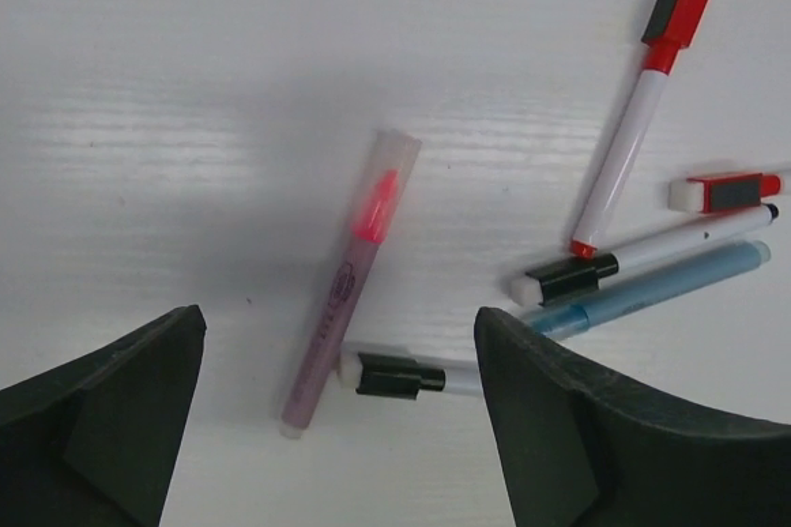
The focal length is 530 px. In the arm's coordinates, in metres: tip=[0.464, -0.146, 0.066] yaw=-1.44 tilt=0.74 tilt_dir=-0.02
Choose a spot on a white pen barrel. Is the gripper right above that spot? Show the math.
White pen barrel: at (620, 158)
Spot straight below the gripper: (325, 282)
Error right in the image ~ 0.111 m
Error up in the image ~ 0.044 m
Image right, in the arm's axes = (cos(yaw), sin(yaw)) = (cos(-1.44), sin(-1.44)) = (0.130, -0.991)
Image up, in the arm's axes = (-sin(yaw), cos(yaw)) = (0.991, 0.130)
Move = error right * image right + error up * image up = 0.111 * (0.130, -0.991) + 0.044 * (0.991, 0.130) = (0.058, -0.104) m
Goal = tip + move = (0.464, -0.146) + (0.058, -0.104) = (0.522, -0.250) m
Distance to move = sqrt(0.058**2 + (-0.104)**2) = 0.119 m
Lined up (within 0.02 m)? 0.119 >= 0.02, so no
